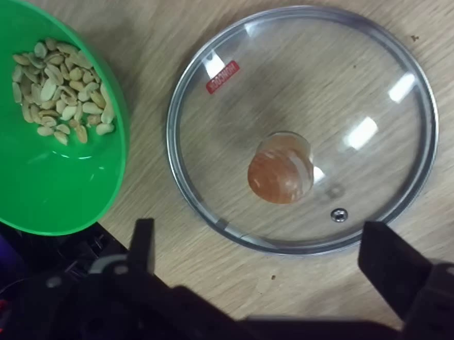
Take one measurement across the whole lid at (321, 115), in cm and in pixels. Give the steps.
Physical size: about 17.2 cm
Edges: (189, 205), (411, 55)
Size in the image = sqrt((411 - 189)^2 + (205 - 55)^2) = 268 px
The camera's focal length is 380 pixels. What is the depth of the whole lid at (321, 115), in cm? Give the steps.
Distance from the camera = focal length * physical size / size in the image = 380 * 17.2 / 268 = 24.4 cm
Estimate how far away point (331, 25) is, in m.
0.22
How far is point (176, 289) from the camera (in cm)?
9.8
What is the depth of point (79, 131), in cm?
28.8
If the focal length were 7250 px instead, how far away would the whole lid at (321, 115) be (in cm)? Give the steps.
Distance from the camera = focal length * physical size / size in the image = 7250 * 17.2 / 268 = 465.3 cm
